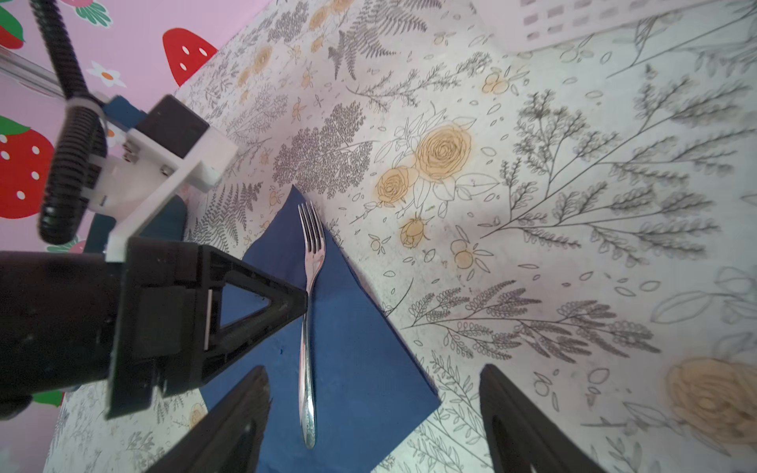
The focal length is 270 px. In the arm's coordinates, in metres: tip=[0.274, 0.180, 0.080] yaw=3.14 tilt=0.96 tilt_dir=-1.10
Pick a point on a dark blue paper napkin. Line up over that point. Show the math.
Dark blue paper napkin: pixel (360, 348)
Going straight down, the gripper lands at: (439, 363)
Error right in the image ~ -0.052 m
Error up in the image ~ 0.007 m
Image right, in the arm's axes = (cos(yaw), sin(yaw)) = (cos(3.14), sin(3.14)) = (-1.000, 0.002)
Image up, in the arm's axes = (-sin(yaw), cos(yaw)) = (-0.002, -1.000)
Move = error right * image right + error up * image up = -0.052 * (-1.000, 0.002) + 0.007 * (-0.002, -1.000) = (0.052, -0.007) m
Goal = tip + move = (0.274, 0.180) + (0.052, -0.007) = (0.326, 0.173) m
Distance to move = sqrt(0.052**2 + (-0.007)**2) = 0.052 m
Lined up before moving (within 0.02 m)? 0.052 >= 0.02, so no
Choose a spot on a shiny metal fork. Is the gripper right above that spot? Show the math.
Shiny metal fork: pixel (307, 348)
Going straight down, the gripper lands at: (439, 363)
Error right in the image ~ -0.099 m
Error up in the image ~ 0.006 m
Image right, in the arm's axes = (cos(yaw), sin(yaw)) = (cos(3.14), sin(3.14)) = (-1.000, 0.002)
Image up, in the arm's axes = (-sin(yaw), cos(yaw)) = (-0.002, -1.000)
Move = error right * image right + error up * image up = -0.099 * (-1.000, 0.002) + 0.006 * (-0.002, -1.000) = (0.099, -0.006) m
Goal = tip + move = (0.274, 0.180) + (0.099, -0.006) = (0.373, 0.174) m
Distance to move = sqrt(0.099**2 + (-0.006)**2) = 0.099 m
Lined up (within 0.02 m)? 0.099 >= 0.02, so no
